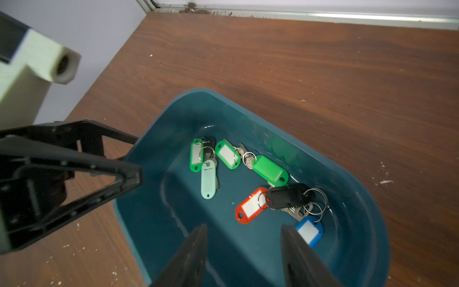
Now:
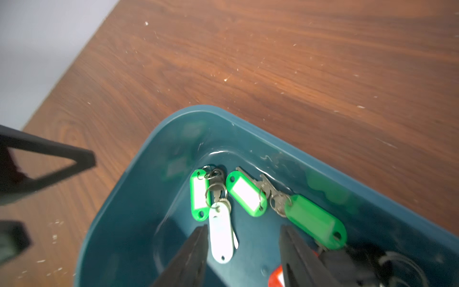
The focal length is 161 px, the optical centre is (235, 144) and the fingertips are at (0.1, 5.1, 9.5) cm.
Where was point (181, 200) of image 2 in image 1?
[180, 160]
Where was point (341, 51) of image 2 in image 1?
[290, 65]
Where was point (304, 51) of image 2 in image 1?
[267, 67]
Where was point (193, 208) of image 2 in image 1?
[191, 163]
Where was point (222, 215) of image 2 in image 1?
[210, 168]
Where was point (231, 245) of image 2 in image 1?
[214, 187]
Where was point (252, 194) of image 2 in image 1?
[232, 155]
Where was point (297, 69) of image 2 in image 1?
[262, 80]
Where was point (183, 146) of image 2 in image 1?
[187, 120]
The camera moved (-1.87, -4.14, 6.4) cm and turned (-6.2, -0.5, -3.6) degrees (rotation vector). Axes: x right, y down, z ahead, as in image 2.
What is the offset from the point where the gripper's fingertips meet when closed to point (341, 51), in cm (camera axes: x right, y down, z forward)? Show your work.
Match in image 1: (290, 65)
Lens distortion: small
Without the rotation = (290, 65) rotated by (6.2, 0.5, 3.6) degrees = (301, 46)
Disparity in x = 301 - 341 = -40 px
Pixels from centre = 301 - 235 = 66 px
Depth = (focal length * move right - pixels from centre * move ahead) / disparity = (161 * (-1.87) - 66 * 6.4) / (-40) = (-301.07 - 422.4) / (-40) = -723.47 / (-40) = 18.1 cm
Right of the camera ≈ 11.9 cm
Down from the camera ≈ -9.7 cm
From the fingertips = (right, down, depth) - fingertips = (11.9, -9.7, 18.1) - (0.1, 5.1, 9.5) = (11.8, -14.8, 8.6) cm
If I closed now, would that point be between the fingertips? no
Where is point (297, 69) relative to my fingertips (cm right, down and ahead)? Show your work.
Match in image 1: (262, 80)
Lens distortion: small
Without the rotation = (262, 80) rotated by (6.2, 0.5, 3.6) degrees = (270, 61)
Disparity in x = 270 - 297 = -27 px
Pixels from centre = 270 - 235 = 35 px
Depth = (focal length * move right - pixels from centre * move ahead) / disparity = (161 * (-1.87) - 35 * 6.4) / (-27) = (-301.07 - 224) / (-27) = -525.07 / (-27) = 19.4 cm
Right of the camera ≈ 7.4 cm
Down from the camera ≈ -8.3 cm
From the fingertips = (right, down, depth) - fingertips = (7.4, -8.3, 19.4) - (0.1, 5.1, 9.5) = (7.3, -13.4, 9.9) cm
If I closed now, would that point be between the fingertips? no
